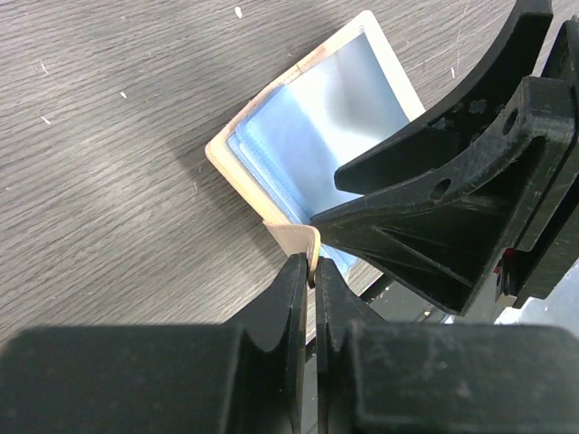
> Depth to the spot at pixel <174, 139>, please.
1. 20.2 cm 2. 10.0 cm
1
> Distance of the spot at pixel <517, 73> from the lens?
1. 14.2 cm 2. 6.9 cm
1
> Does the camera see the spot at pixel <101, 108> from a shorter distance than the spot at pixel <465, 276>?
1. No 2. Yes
1
